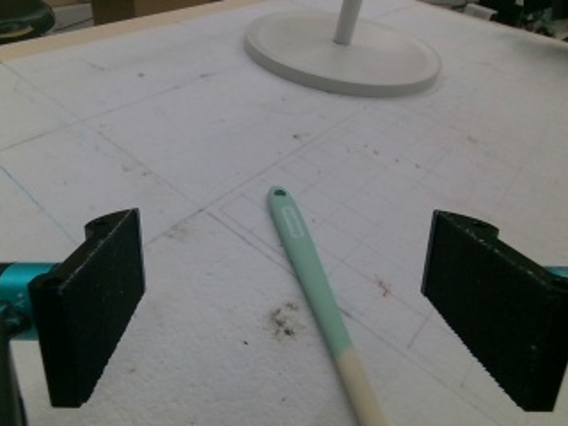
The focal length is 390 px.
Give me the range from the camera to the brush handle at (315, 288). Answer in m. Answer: 0.185m
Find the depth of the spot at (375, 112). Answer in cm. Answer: 34.1cm
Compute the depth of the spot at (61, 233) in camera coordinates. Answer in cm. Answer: 18.9cm
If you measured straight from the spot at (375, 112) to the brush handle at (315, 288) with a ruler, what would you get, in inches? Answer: 8.2in
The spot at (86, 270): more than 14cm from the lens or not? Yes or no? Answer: no
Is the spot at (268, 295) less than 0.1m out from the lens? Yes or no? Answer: no
